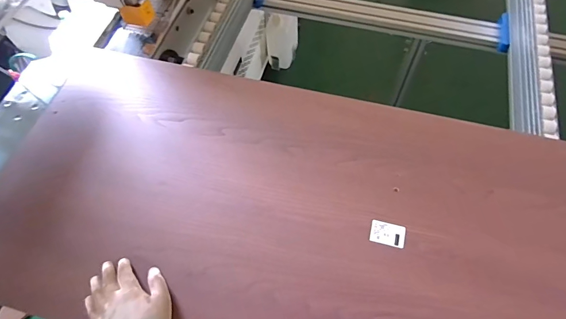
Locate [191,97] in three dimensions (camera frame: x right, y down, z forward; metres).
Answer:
(-0.203, -0.137, 0.778)

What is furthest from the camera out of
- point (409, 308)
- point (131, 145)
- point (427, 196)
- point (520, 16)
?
point (520, 16)

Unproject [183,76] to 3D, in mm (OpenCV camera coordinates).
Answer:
(-230, -189, 807)

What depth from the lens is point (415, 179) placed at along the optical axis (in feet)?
2.13

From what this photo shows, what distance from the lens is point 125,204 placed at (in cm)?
65.4

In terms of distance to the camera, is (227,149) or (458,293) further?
(227,149)

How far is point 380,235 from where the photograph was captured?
1.977 feet

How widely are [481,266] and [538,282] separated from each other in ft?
0.32

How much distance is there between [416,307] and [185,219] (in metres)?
0.43

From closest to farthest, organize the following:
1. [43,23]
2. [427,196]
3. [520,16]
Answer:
1. [427,196]
2. [520,16]
3. [43,23]

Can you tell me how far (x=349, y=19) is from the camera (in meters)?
1.16

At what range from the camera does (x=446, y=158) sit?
657mm

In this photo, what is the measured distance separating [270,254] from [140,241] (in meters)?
0.24

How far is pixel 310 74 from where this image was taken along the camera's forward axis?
1808 mm

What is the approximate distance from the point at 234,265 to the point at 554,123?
0.73 metres

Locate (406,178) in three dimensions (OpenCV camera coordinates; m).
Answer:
(0.237, 0.037, 0.651)

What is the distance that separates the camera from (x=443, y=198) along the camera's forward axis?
63.1 centimetres

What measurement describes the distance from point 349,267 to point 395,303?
0.09 m

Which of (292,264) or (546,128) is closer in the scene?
(292,264)

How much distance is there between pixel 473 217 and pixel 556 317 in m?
0.20

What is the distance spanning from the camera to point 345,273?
0.58 metres

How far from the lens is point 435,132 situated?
0.68 m
